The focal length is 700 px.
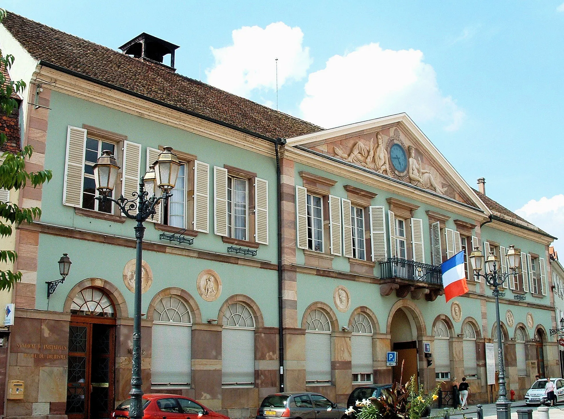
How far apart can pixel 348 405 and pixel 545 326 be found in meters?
20.5

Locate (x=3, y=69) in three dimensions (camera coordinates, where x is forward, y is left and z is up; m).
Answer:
(19.44, 7.67, 3.86)

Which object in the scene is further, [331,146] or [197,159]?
[331,146]

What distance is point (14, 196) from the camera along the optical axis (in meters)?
16.9

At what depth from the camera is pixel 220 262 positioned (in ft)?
69.9

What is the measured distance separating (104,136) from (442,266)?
48.6 feet

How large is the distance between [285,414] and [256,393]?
3.30m

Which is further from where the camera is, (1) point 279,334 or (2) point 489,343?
(2) point 489,343

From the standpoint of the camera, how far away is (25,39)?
19.9 m

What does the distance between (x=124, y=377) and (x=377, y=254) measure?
11914mm

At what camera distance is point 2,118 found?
17859 millimetres

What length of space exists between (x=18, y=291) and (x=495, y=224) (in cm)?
2533

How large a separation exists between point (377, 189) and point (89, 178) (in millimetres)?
12646

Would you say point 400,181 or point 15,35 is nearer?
point 15,35

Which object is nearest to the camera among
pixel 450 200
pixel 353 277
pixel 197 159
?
pixel 197 159

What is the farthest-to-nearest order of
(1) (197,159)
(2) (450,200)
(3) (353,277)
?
(2) (450,200), (3) (353,277), (1) (197,159)

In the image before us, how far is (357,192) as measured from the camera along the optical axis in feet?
87.3

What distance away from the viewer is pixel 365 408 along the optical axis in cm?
1034

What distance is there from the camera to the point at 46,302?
55.8ft

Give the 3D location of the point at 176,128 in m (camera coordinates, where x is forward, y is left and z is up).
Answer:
(21.11, 3.16, 2.42)

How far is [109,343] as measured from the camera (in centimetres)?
1853

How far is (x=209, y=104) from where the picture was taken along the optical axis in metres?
24.2

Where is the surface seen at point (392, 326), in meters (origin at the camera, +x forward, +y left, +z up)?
(29.66, -4.64, -4.91)
